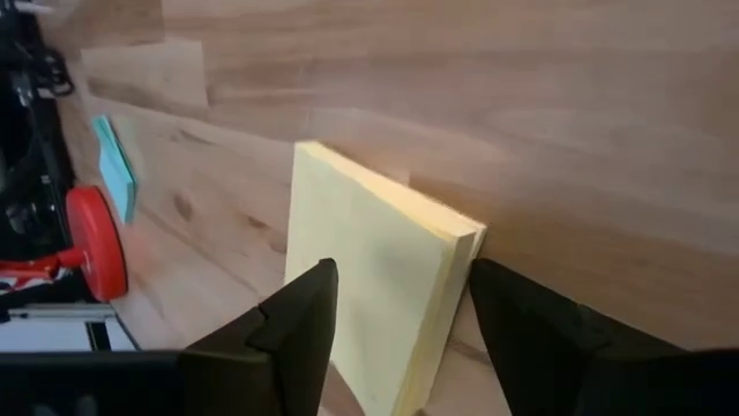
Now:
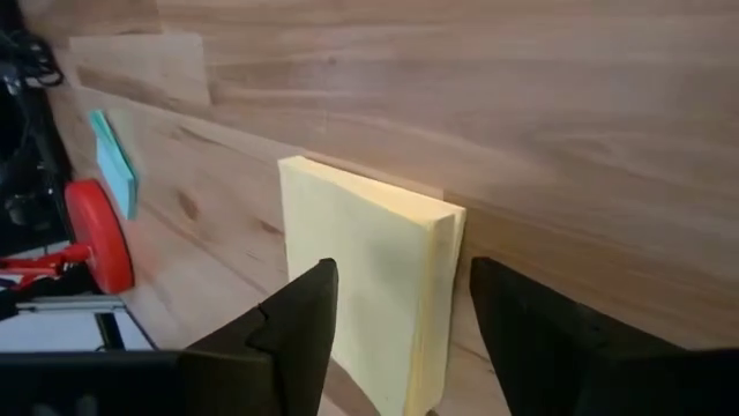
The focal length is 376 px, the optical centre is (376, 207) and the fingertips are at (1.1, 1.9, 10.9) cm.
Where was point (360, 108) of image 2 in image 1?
[342, 103]
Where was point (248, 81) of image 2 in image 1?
[242, 82]
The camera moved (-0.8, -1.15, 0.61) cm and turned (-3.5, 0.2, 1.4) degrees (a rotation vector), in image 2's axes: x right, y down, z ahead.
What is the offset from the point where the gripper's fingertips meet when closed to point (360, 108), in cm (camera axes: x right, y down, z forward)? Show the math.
In image 1: (342, 103)
Lens distortion: small
Corrected for the turn = (342, 103) rotated by (3.5, -0.2, -1.4) degrees = (337, 79)
Disparity in y = 79 - 108 = -29 px
Pixels from centre = 79 - 207 = -128 px
Depth = (focal length * move down - pixels from centre * move ahead) / disparity = (376 * (-1.15) - (-128) * 0.61) / (-29) = (-432.4 - (-78.08)) / (-29) = -354.32 / (-29) = 12.2 cm
Right of the camera = (x - centre x) * depth / focal length = (360 - 376) * 12.2 / 376 = -0.5 cm
Down from the camera = (y - centre y) * depth / focal length = (108 - 207) * 12.2 / 376 = -3.2 cm
Offset = (right, down, depth) - fingertips = (-0.5, -3.2, 12.2) - (1.1, 1.9, 10.9) = (-1.6, -5.1, 1.3) cm
Would the fingertips close on that exact spot? no
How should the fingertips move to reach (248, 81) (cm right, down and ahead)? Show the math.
In image 1: (242, 82)
Lens distortion: small
Corrected for the turn = (242, 82) rotated by (3.5, -0.2, -1.4) degrees = (234, 59)
Disparity in y = 59 - 81 = -22 px
Pixels from centre = 59 - 207 = -148 px
Depth = (focal length * move down - pixels from centre * move ahead) / disparity = (376 * (-1.15) - (-148) * 0.61) / (-22) = (-432.4 - (-90.28)) / (-22) = -342.12 / (-22) = 15.6 cm
Right of the camera = (x - centre x) * depth / focal length = (248 - 376) * 15.6 / 376 = -5.3 cm
Down from the camera = (y - centre y) * depth / focal length = (81 - 207) * 15.6 / 376 = -5.2 cm
Offset = (right, down, depth) - fingertips = (-5.3, -5.2, 15.6) - (1.1, 1.9, 10.9) = (-6.4, -7.1, 4.7) cm
Would the fingertips close on that exact spot? no
